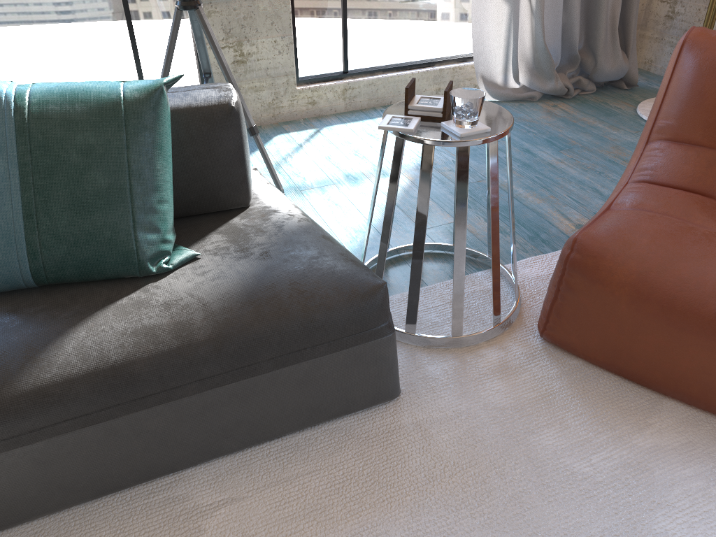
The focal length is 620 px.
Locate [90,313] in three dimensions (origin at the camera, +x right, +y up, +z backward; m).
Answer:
(-0.58, -0.10, -1.35)

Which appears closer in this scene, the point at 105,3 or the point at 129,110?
the point at 129,110

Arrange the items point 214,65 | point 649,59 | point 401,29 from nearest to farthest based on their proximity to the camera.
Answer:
point 214,65, point 401,29, point 649,59

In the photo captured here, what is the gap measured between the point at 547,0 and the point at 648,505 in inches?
113

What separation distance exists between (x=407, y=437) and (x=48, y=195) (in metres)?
1.00

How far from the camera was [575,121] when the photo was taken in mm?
3344

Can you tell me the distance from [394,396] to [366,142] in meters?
1.80

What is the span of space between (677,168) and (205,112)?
1.39 m

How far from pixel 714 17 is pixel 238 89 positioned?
2.46 meters

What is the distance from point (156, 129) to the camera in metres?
1.45

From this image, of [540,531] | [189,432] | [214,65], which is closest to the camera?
[540,531]

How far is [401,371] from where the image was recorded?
1.74 metres

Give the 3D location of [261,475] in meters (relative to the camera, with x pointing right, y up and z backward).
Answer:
(-0.22, -0.48, -1.45)

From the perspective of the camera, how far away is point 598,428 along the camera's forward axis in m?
1.56

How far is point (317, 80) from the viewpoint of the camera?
11.2ft

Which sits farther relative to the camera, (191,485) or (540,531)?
(191,485)

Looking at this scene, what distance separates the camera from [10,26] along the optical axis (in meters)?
2.74

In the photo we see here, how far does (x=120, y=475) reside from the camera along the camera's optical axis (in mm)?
1390

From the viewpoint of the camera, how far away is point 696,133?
1857 millimetres

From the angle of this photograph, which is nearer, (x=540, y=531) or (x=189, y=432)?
(x=540, y=531)

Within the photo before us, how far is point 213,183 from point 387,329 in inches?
25.0

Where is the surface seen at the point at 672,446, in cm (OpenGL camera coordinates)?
(76, -43, -150)

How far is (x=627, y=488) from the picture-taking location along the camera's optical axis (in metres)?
1.41
